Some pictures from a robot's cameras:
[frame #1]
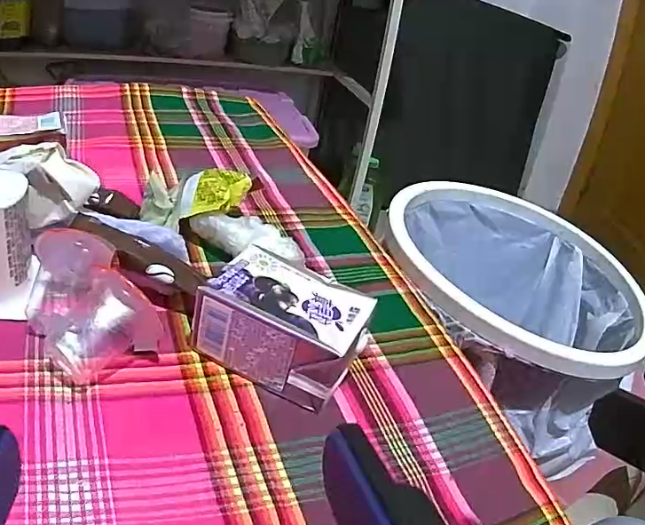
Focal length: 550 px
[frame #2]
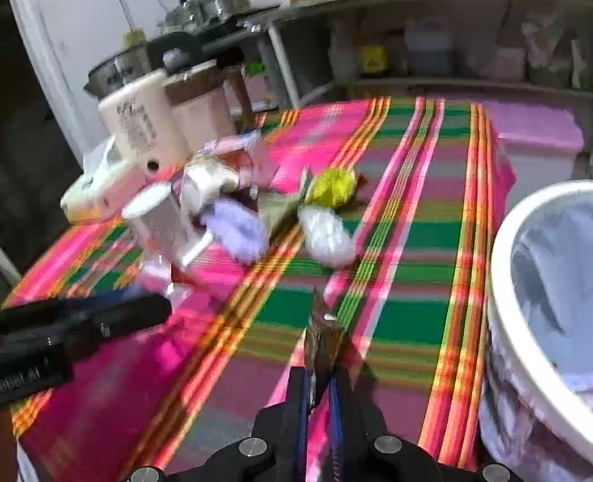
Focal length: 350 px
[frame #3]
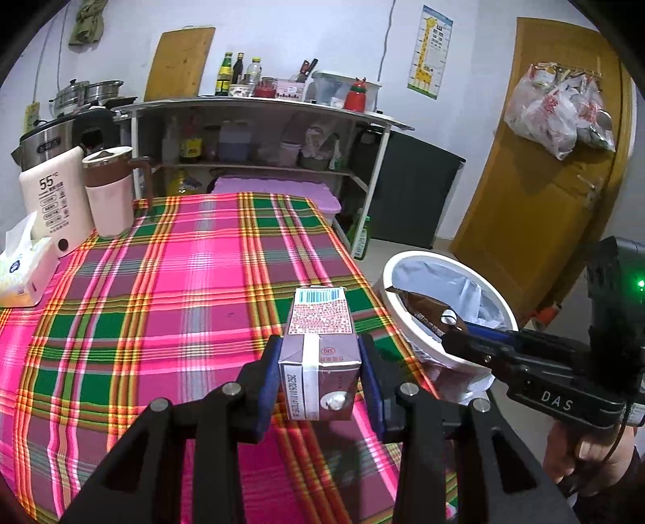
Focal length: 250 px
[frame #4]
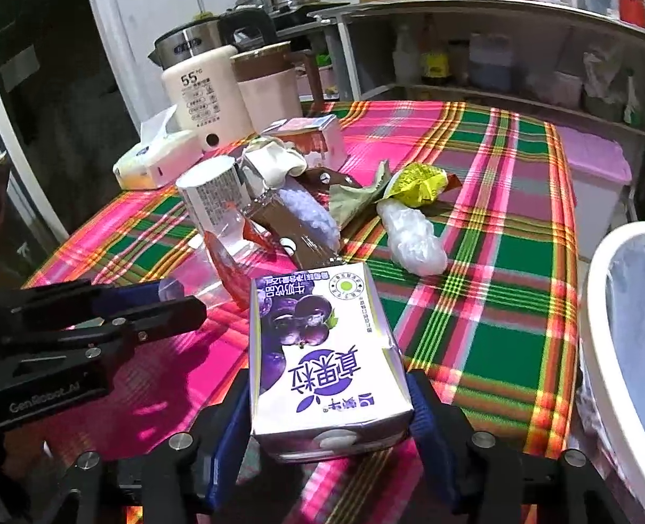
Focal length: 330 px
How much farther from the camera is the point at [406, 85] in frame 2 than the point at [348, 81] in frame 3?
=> 0.318 m
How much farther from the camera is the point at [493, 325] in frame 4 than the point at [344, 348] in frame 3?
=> 0.036 m
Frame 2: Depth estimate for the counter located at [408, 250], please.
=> ~0.218 m
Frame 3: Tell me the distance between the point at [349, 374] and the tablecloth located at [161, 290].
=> ~0.240 m
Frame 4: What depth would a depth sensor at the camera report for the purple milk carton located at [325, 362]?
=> ~0.104 m
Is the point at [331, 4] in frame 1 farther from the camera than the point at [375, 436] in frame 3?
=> yes
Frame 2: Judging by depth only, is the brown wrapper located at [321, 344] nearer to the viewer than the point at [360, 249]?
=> yes
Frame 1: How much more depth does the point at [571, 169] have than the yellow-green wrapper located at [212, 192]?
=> ~1.370 m
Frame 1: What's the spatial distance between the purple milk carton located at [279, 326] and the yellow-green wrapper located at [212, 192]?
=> ~0.133 m
